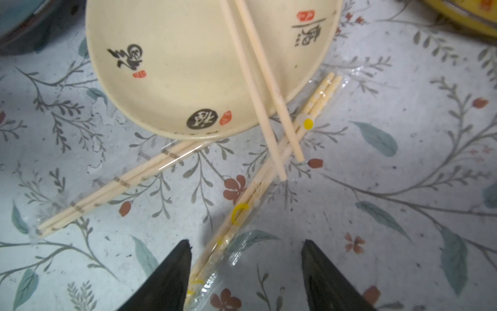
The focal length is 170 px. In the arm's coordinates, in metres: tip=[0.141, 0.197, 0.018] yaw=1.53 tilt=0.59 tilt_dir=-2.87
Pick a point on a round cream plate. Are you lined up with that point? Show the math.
Round cream plate: pixel (161, 48)
Spot straight below the gripper: (250, 244)
Error right in the image ≈ -0.060 m
Error up in the image ≈ 0.118 m
Image right, in the arm's axes = (cos(yaw), sin(yaw)) = (cos(1.53), sin(1.53)) = (0.041, 0.999)
Image up, in the arm's axes = (-sin(yaw), cos(yaw)) = (-0.999, 0.041)
Move = error right × image right + error up × image up = -0.060 × (0.041, 0.999) + 0.118 × (-0.999, 0.041) = (-0.120, -0.055) m
Goal = tip + move = (0.141, 0.197) + (-0.120, -0.055) = (0.021, 0.142) m
Distance to move = √((-0.120)² + (-0.055)²) = 0.132 m
Lined up (within 0.02 m)? 0.132 ≥ 0.02, so no
